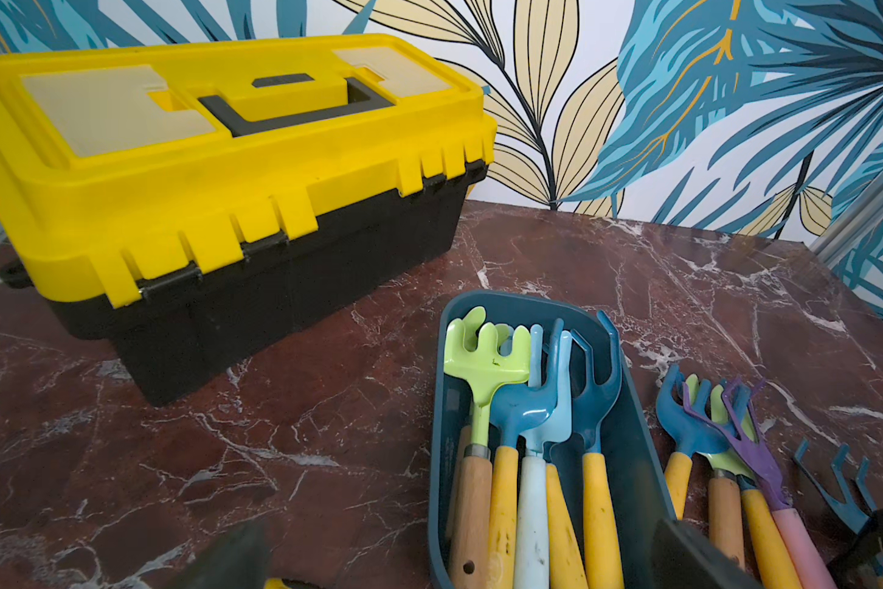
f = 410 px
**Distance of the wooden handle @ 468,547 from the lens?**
24.8 centimeters

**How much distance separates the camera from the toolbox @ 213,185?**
23.2 centimeters

